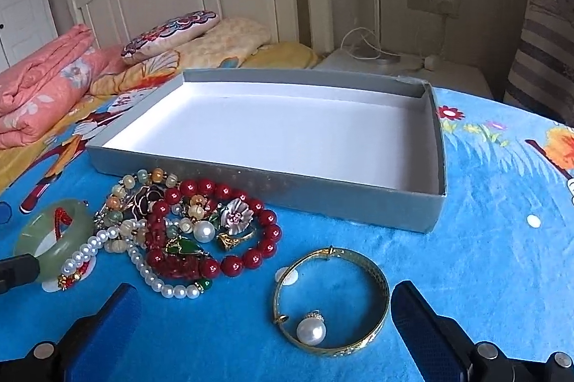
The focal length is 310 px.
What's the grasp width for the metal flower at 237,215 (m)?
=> 0.018 m or so.
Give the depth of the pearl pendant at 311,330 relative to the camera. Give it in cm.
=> Estimated at 13.0 cm.
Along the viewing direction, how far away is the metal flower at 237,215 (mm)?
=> About 183 mm.
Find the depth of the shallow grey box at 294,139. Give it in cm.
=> I'd say 25.7 cm.
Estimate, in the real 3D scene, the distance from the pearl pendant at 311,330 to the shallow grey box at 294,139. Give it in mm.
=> About 170 mm.
